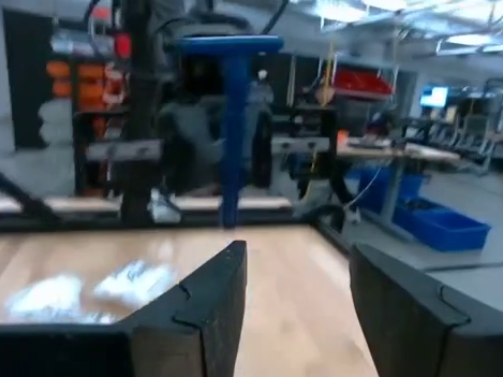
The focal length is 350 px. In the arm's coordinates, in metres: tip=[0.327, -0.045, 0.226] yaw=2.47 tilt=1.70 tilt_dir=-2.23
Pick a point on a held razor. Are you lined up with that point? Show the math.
Held razor: at (232, 128)
Spot straight below the gripper: below the picture
Gap right in the picture ≈ -0.028 m
Gap up in the picture ≈ 0.069 m
Picture right, in the arm's axes = (cos(yaw), sin(yaw)) = (cos(2.47), sin(2.47)) = (-0.783, 0.622)
Picture up, in the arm's axes = (-sin(yaw), cos(yaw)) = (-0.622, -0.783)
Move = gap right · picture right + gap up · picture up = -0.028 · (-0.783, 0.622) + 0.069 · (-0.622, -0.783) = (-0.021, -0.071) m
Target = tip + move = (0.327, -0.045) + (-0.021, -0.071) = (0.306, -0.116) m
Distance to move = √((-0.021)² + (-0.071)²) = 0.074 m
Lined up (within 0.02 m)? 0.074 ≥ 0.02, so no
